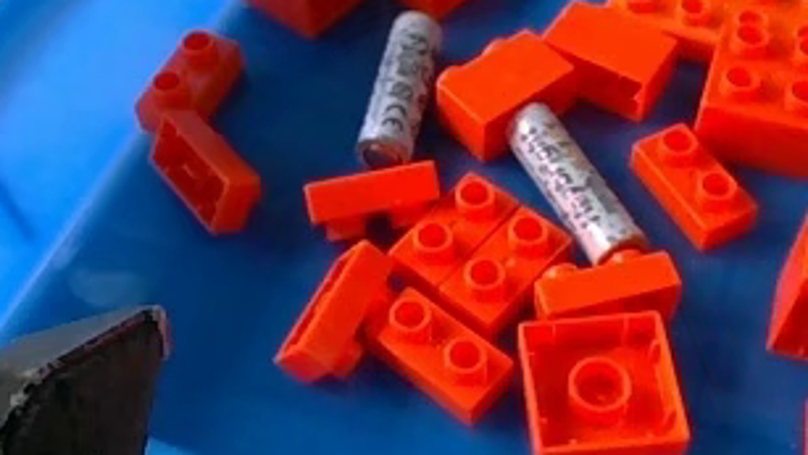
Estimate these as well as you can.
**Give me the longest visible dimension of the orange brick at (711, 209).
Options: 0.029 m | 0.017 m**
0.029 m

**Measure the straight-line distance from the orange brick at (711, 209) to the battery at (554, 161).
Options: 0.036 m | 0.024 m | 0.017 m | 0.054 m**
0.036 m

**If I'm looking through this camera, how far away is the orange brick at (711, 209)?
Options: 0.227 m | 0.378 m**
0.227 m

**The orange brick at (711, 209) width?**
0.016 m.

